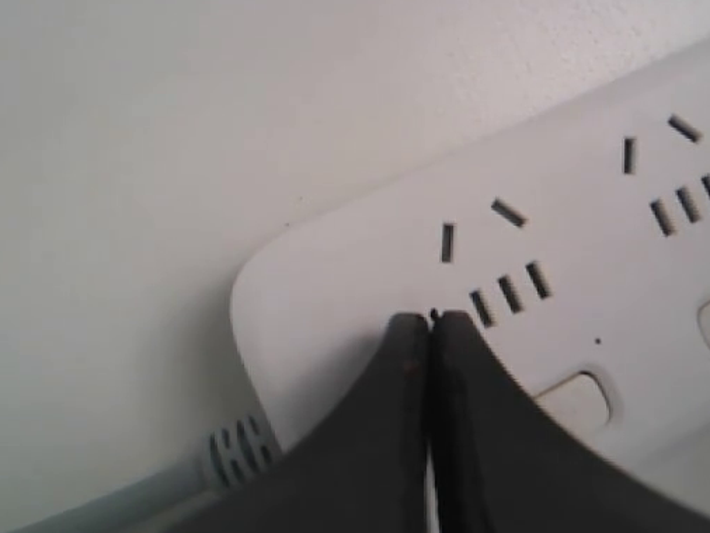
* **gripper line-up move for the power strip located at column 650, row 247:** right by 4.5 centimetres, up by 1.5 centimetres
* **remaining TCP advance to the power strip:** 2.8 centimetres
